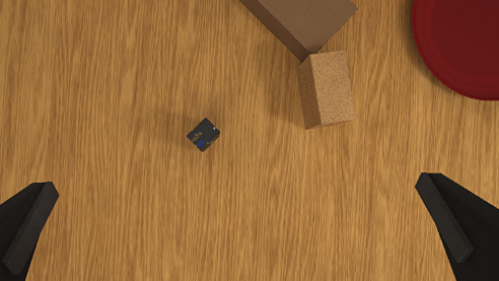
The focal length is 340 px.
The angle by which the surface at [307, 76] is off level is 90 deg.
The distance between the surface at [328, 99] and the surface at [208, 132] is 124mm.
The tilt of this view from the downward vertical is 6 deg.
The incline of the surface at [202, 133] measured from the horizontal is 0 deg.
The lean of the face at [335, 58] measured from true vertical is 90 deg.
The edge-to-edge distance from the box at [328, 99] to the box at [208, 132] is 101mm.
